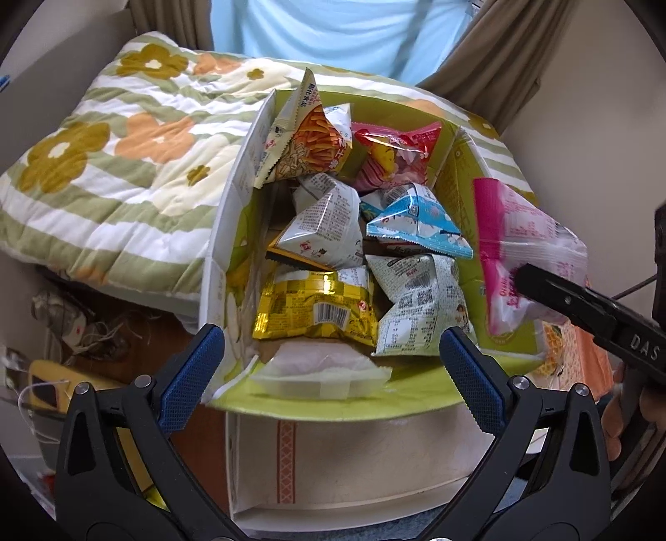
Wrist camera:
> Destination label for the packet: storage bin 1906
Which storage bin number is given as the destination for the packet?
The packet should go to storage bin 1906.
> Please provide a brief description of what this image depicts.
A gripper is positioned over an open green-lined container of assorted snack packets beside a bed, while another gripper at the right is near a pink and white packet.
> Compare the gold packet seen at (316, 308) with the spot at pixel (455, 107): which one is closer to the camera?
the gold packet seen at (316, 308)
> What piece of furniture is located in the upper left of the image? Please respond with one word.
Bed
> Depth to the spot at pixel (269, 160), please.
21.3 cm
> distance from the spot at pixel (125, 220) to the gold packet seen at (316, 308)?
49.4 cm
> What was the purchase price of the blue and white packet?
The photo cannot show that.
